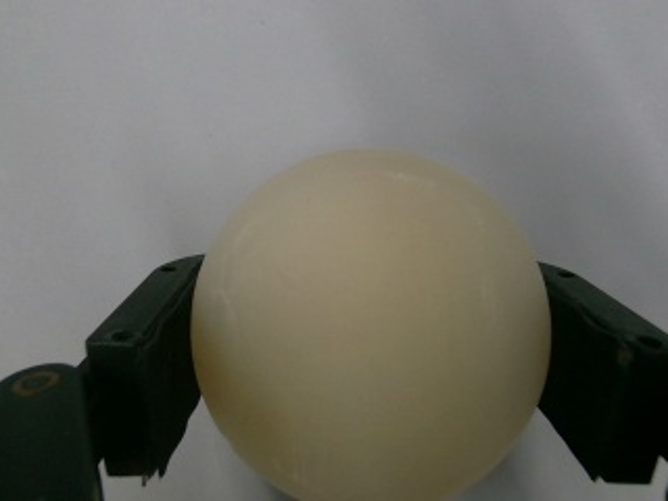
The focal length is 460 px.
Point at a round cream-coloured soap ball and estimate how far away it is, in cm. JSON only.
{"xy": [372, 305], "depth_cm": 7.0}
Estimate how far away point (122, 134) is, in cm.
11.3
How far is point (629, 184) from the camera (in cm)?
11.4
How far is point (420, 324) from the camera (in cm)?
7.0
